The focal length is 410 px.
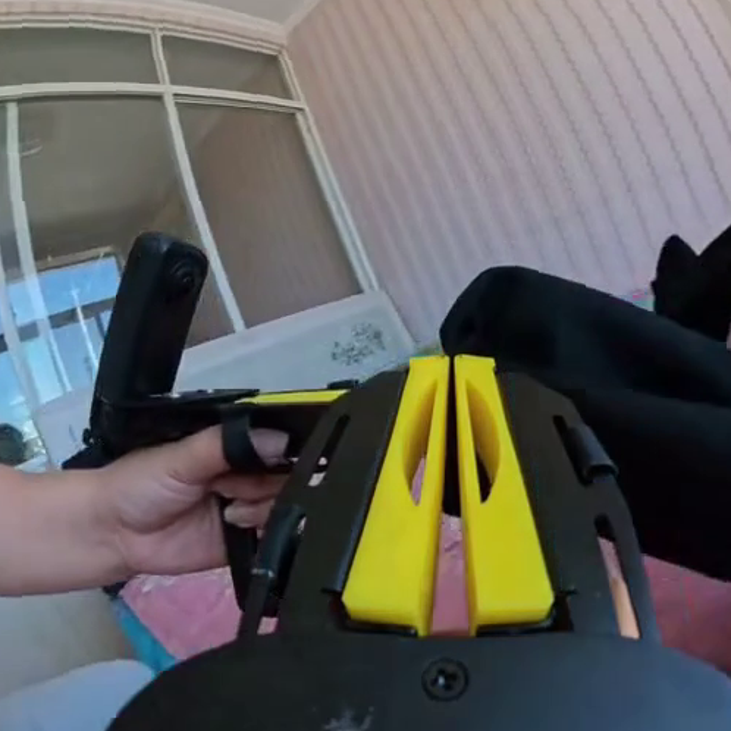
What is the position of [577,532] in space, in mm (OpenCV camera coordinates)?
(36, 30, 63)

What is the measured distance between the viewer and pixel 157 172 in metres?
2.073

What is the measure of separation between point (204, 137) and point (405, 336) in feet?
5.765

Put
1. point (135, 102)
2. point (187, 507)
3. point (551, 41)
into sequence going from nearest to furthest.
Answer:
1. point (187, 507)
2. point (551, 41)
3. point (135, 102)

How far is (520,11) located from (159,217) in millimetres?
2212

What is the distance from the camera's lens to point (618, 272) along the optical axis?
175.7 centimetres

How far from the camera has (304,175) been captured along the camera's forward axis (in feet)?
8.513

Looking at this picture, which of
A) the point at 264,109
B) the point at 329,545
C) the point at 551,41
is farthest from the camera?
the point at 264,109

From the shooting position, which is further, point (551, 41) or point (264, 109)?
point (264, 109)

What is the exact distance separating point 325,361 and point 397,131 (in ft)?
4.597

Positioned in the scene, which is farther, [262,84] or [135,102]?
[262,84]

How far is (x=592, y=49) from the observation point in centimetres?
141.0

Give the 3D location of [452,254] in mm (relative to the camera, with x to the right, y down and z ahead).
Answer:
(491, -637, 2291)

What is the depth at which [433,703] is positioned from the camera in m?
0.042

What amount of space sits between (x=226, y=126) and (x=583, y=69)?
2053 mm

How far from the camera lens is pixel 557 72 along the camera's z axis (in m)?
1.562

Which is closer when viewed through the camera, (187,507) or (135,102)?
(187,507)

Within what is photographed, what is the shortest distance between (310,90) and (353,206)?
0.893 m

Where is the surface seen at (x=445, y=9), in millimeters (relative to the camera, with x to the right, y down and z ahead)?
(350, -1957, 1746)

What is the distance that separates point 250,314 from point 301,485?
235.1cm

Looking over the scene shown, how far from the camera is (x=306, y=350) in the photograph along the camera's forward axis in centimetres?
214.1

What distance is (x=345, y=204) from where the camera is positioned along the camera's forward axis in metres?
2.638

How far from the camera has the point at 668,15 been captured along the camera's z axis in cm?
110.5
